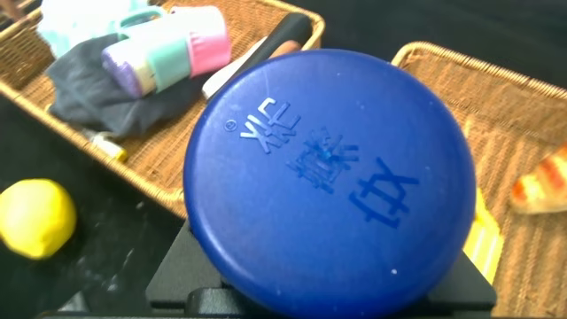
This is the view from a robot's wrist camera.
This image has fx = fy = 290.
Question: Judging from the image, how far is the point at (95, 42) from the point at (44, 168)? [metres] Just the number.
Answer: 0.18

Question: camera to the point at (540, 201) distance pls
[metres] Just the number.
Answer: 0.27

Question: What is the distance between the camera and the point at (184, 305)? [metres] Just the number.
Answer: 0.06

